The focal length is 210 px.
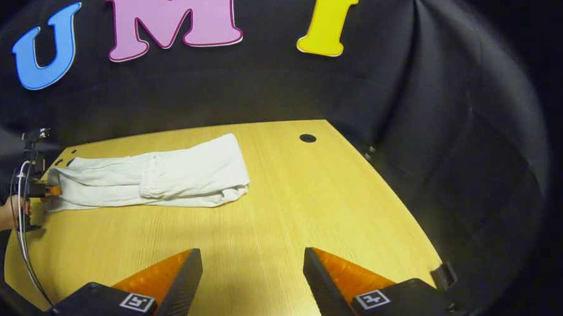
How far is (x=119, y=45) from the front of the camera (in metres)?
0.308

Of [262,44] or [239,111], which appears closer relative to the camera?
[262,44]

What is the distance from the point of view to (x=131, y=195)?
37.7 cm

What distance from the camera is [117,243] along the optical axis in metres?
0.273

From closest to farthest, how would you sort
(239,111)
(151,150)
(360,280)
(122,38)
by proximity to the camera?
(360,280), (122,38), (151,150), (239,111)

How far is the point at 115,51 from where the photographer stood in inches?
12.34

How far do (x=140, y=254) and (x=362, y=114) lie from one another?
0.863m

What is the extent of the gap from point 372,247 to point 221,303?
307mm

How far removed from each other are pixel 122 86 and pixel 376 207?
30.77 inches

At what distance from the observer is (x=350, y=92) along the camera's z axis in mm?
696

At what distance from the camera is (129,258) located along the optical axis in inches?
10.04

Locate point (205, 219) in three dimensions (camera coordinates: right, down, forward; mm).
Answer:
(-154, 143, 373)

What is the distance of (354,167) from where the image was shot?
1.849 feet

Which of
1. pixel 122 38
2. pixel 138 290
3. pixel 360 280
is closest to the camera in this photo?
pixel 138 290

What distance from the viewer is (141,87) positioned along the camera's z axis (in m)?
0.446

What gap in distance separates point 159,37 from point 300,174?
544 mm

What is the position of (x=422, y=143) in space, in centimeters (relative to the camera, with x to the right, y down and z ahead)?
(53.0, -6.6, 61.5)

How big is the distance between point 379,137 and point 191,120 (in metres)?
0.744

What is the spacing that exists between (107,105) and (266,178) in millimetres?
568

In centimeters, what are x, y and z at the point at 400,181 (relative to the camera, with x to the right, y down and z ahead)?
(48.8, 9.9, 71.1)

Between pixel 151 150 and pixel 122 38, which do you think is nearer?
pixel 122 38

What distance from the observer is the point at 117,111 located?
18.76 inches

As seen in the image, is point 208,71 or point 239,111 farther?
point 239,111
